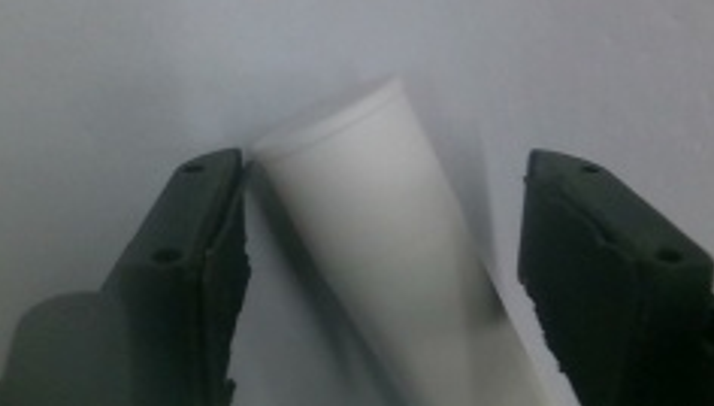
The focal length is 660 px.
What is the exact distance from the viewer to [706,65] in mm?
128

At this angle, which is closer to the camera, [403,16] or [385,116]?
[385,116]

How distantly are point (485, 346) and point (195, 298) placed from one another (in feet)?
0.17

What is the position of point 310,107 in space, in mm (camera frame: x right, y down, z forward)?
(-8, -16, 111)

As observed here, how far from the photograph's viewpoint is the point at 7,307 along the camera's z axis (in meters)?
0.10

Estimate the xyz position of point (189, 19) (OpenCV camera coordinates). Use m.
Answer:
(-0.028, -0.030, 0.105)

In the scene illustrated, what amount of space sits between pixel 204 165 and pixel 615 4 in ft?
0.27

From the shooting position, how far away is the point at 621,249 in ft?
0.24

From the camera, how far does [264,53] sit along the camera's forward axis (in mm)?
109

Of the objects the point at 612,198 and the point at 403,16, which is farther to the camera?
the point at 403,16

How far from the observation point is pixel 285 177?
0.319 ft

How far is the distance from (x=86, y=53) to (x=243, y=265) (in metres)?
0.04

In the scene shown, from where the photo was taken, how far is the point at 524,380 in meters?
0.10

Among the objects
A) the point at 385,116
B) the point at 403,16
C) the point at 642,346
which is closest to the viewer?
the point at 642,346

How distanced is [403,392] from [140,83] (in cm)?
6.5

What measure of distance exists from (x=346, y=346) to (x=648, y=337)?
0.06 metres

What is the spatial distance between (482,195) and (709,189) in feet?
0.15

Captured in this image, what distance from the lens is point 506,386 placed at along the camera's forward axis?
10.3cm

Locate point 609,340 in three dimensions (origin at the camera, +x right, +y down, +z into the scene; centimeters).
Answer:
(2.8, 1.5, 7.5)

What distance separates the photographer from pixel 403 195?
0.09 meters

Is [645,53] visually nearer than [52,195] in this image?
No

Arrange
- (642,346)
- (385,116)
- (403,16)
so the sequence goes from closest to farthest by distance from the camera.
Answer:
(642,346) → (385,116) → (403,16)

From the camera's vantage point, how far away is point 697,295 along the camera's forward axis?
68mm
